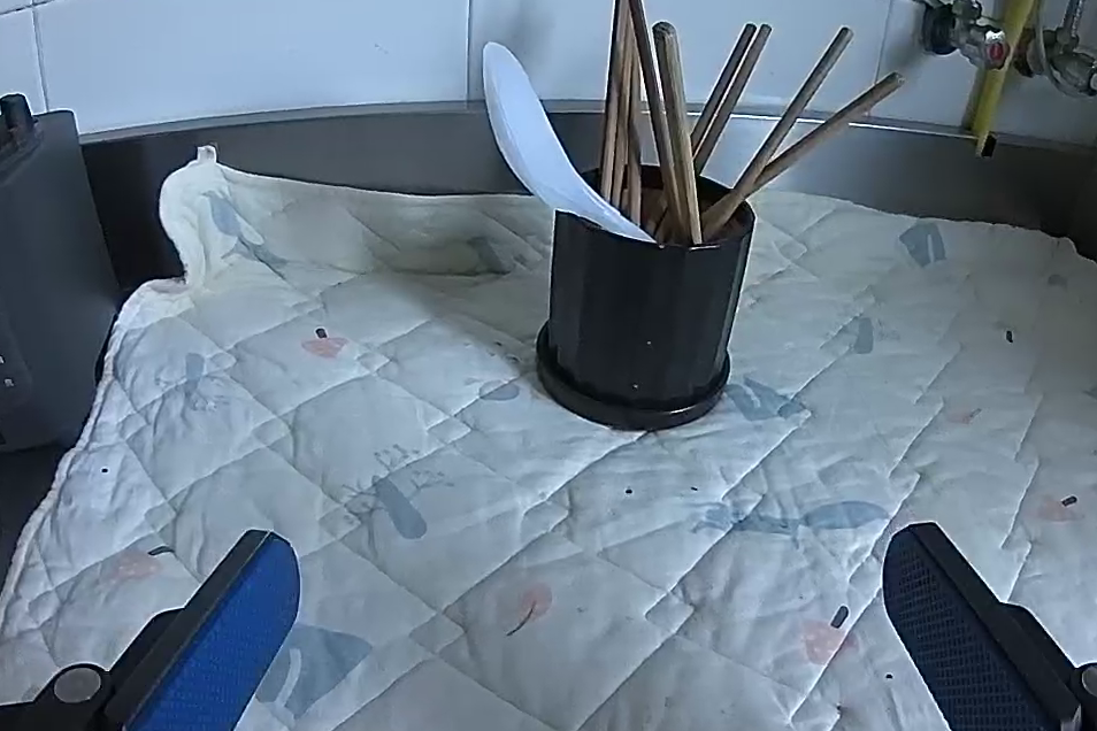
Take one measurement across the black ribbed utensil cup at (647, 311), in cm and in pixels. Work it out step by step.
Actual size ~ 9.4 cm
Edges: (551, 297), (732, 324)
Apparent size = sqrt((732 - 551)**2 + (324 - 297)**2) = 183 px
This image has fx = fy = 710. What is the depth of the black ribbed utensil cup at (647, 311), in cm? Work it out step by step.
Distance = focal length * actual size / apparent size = 710 * 9.4 / 183 = 36.5 cm
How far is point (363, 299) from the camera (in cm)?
44.7
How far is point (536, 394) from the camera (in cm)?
38.6
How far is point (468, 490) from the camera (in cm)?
32.4
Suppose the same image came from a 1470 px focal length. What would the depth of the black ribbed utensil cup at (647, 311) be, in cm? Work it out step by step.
Distance = focal length * actual size / apparent size = 1470 * 9.4 / 183 = 75.5 cm
